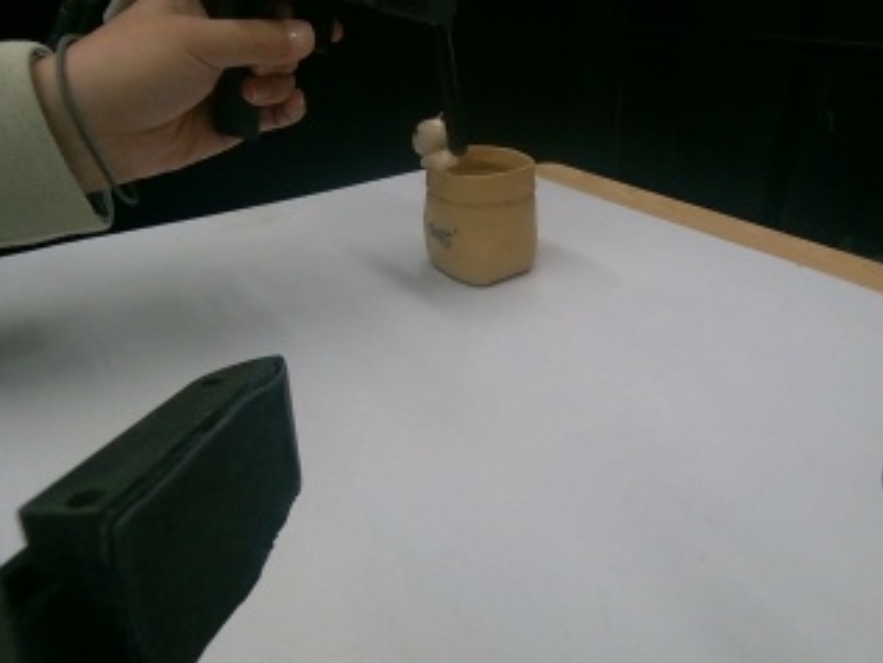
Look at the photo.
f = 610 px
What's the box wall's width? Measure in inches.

Not found.

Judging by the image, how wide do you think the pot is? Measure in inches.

2.9

